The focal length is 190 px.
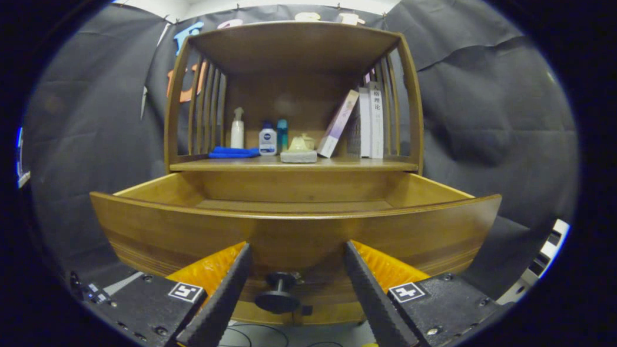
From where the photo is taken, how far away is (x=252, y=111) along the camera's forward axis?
0.65 metres

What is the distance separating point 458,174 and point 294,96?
33.32 inches

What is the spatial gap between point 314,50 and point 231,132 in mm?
449

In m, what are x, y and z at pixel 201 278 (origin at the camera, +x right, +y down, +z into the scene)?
(-0.061, 0.070, 0.079)

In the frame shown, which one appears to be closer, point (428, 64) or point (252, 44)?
point (252, 44)

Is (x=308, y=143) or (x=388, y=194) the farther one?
(x=308, y=143)

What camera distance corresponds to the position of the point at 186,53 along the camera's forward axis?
0.29 m

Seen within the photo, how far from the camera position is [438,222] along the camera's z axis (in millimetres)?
150

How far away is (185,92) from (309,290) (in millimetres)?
1217

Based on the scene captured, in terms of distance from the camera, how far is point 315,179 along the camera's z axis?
0.44m

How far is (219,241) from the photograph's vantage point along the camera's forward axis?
0.14 metres

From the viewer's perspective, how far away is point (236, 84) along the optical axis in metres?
0.63

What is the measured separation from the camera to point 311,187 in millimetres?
445

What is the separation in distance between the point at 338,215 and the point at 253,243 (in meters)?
0.07

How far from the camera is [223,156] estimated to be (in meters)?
0.52

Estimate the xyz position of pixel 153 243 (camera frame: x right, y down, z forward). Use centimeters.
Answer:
(-16.6, 8.8, 13.7)

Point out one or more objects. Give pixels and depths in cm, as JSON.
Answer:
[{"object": "countertop shelf", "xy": [297, 164], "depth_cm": 36.1}, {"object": "white-and-blue bottle", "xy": [268, 139], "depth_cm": 63.1}, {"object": "white spray bottle", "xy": [237, 130], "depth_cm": 61.4}, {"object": "wooden drawer", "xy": [297, 233], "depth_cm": 14.2}, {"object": "folded blue cloth", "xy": [232, 152], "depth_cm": 53.0}]

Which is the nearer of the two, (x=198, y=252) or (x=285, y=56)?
(x=198, y=252)
